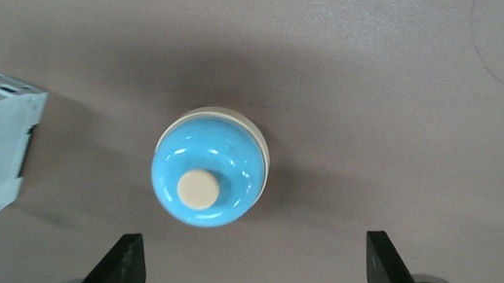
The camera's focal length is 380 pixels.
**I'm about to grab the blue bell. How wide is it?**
59 mm.

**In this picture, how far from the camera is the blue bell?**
180 mm.

